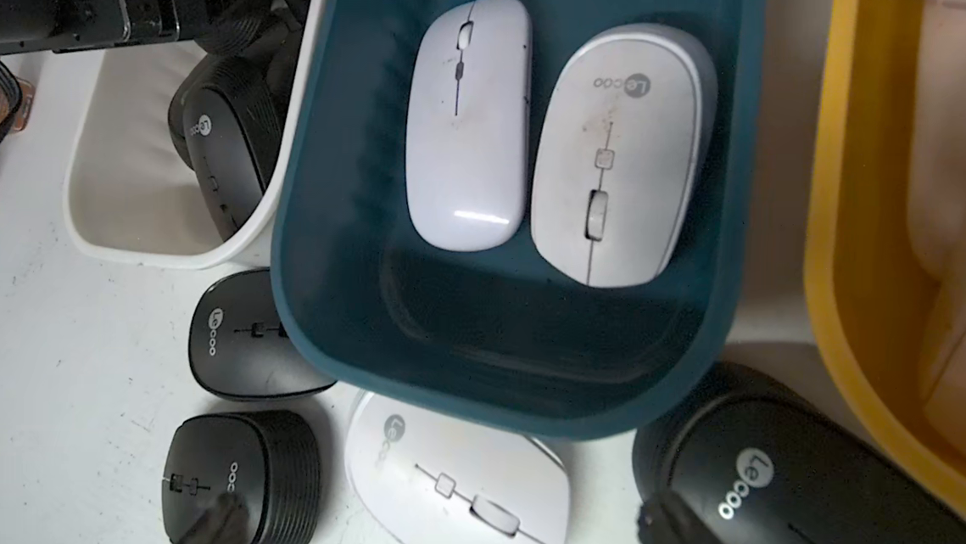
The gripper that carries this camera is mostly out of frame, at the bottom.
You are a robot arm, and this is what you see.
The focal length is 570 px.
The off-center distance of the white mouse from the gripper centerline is 1.2 centimetres to the right.
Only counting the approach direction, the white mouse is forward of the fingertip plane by 7.5 centimetres.
